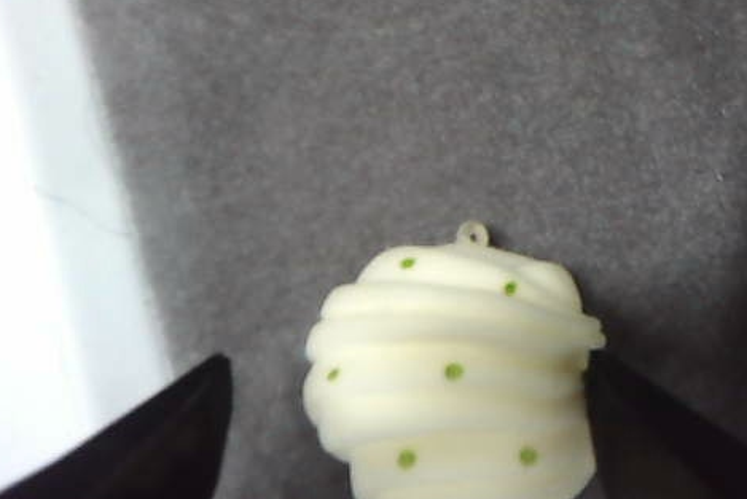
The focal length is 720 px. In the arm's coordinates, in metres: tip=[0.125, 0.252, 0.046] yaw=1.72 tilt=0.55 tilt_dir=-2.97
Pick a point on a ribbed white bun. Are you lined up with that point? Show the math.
Ribbed white bun: pixel (449, 389)
Spot straight below the gripper: (411, 377)
Offset right in the picture ≈ 0.006 m
Offset up in the picture ≈ -0.002 m
Picture right, in the arm's axes = (cos(yaw), sin(yaw)) = (cos(1.72), sin(1.72)) = (-0.149, 0.989)
Picture up, in the arm's axes = (-sin(yaw), cos(yaw)) = (-0.989, -0.149)
Move = offset right × picture right + offset up × picture up = 0.006 × (-0.149, 0.989) + (-0.002) × (-0.989, -0.149) = (0.001, 0.006) m
New position = tip + move = (0.125, 0.252) + (0.001, 0.006) = (0.126, 0.258) m
Length of the move = √(0.001² + 0.006²) = 0.006 m
Lined up (within 0.02 m)? 0.006 < 0.02, so yes
